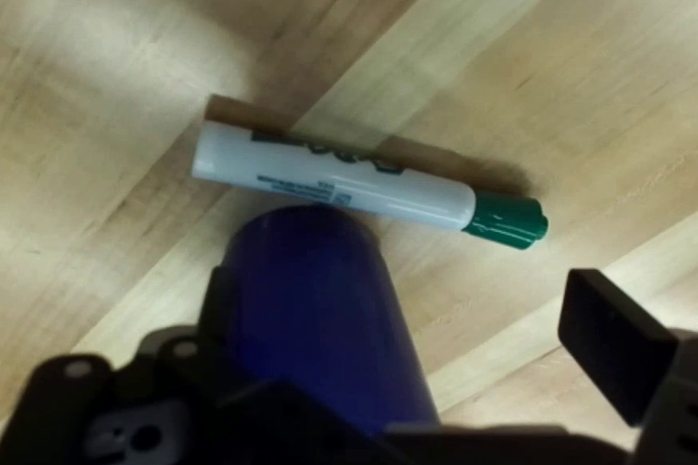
> The green-capped marker located at (509, 221) — how wide is it in reality?
0.7 inches
> Please tell me the depth of the green-capped marker located at (509, 221) as seen from the camera.
7.8 inches
> The length of the green-capped marker located at (509, 221) is what?
1.0 inches
